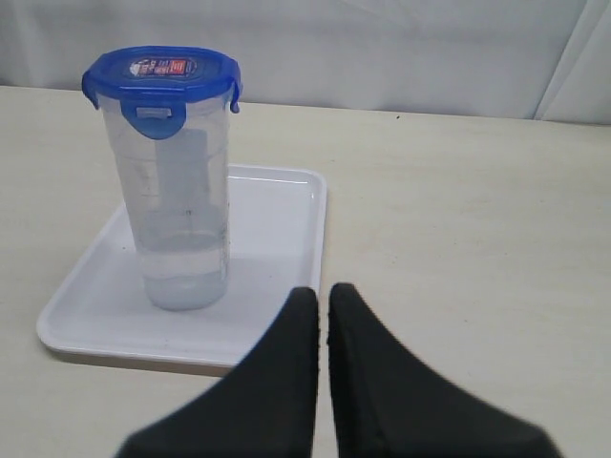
camera-to-tray located at (275,249) distance = 0.443 m
larger camera distance point (262,417) or point (357,262) = point (357,262)
range to point (573,72) = 0.644 m
depth reading for point (333,72) = 0.674 m
